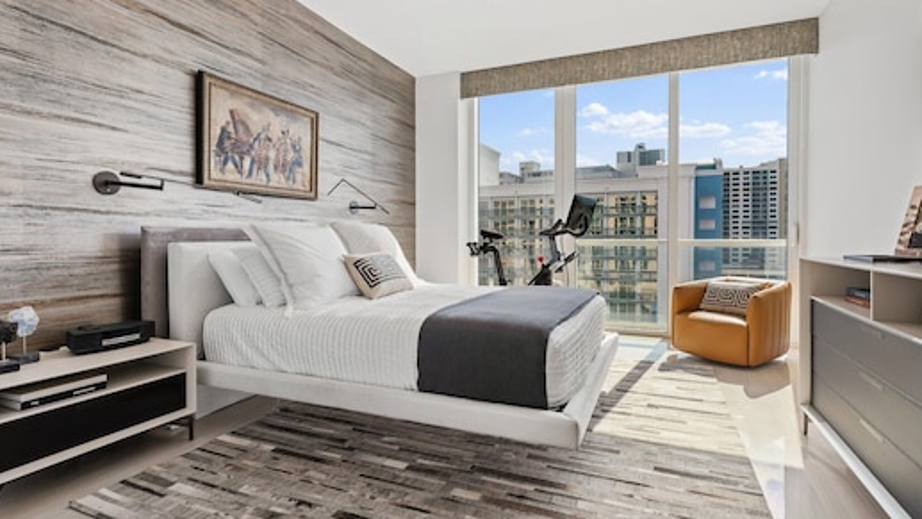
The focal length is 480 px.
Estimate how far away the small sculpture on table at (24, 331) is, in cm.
185.7
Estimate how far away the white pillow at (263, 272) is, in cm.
262.1
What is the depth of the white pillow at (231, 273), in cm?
265.6
